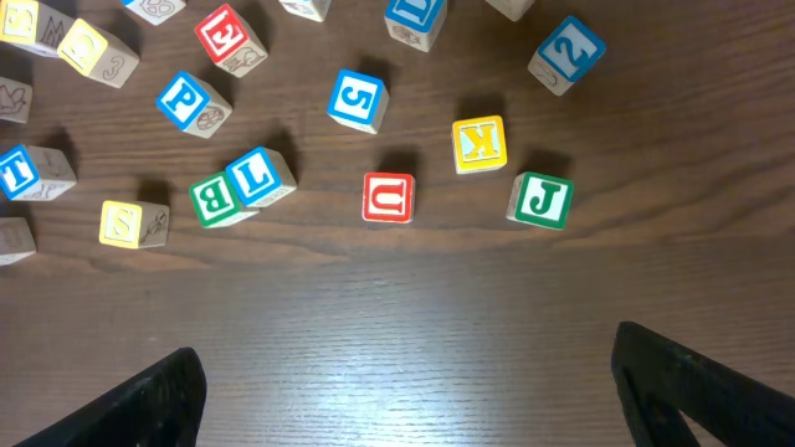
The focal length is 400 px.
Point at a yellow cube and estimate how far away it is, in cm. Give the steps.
Position in the image: (478, 134)
Endpoints: (476, 118), (483, 170)
Apparent size = √((483 - 476)² + (170 - 118)²) = 52 px
Real size ≈ 3.2 cm
Depth = focal length × real size / apparent size = 400 × 3.2 / 52 = 24.6 cm
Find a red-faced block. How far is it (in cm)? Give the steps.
Position in the image: (388, 200)
Endpoints: (363, 196), (412, 199)
Apparent size = √((412 - 363)² + (199 - 196)²) = 49 px
Real size ≈ 3.1 cm
Depth = focal length × real size / apparent size = 400 × 3.1 / 49 = 25.3 cm
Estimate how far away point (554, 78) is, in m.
0.248
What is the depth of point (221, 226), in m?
0.298
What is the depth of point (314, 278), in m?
0.291
